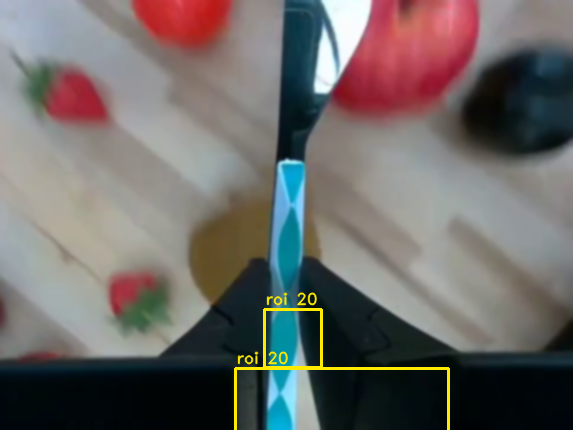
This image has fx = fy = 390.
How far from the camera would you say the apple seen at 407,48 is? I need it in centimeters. 16.2
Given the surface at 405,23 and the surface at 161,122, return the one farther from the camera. surface at 161,122
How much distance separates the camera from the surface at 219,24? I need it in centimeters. 20.0
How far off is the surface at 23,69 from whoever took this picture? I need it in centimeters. 22.9
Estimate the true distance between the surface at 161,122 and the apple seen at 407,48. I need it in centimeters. 14.5
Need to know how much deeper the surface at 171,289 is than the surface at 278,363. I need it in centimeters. 14.0
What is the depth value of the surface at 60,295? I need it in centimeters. 24.9
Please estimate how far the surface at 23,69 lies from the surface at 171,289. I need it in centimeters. 16.7
